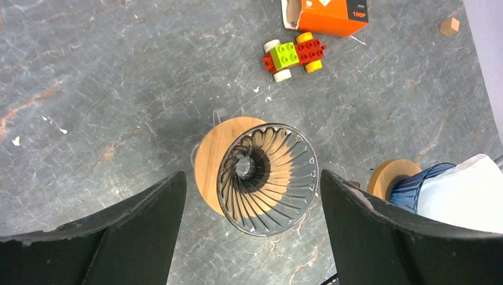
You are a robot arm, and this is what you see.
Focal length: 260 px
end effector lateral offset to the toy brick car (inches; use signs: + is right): 2
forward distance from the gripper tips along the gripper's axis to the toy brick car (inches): 10
